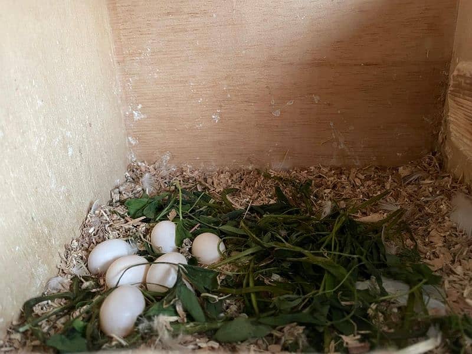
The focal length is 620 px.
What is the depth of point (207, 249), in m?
0.324
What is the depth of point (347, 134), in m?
0.407
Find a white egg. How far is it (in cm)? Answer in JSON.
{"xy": [121, 310], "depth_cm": 28.1}
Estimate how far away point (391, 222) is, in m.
0.338
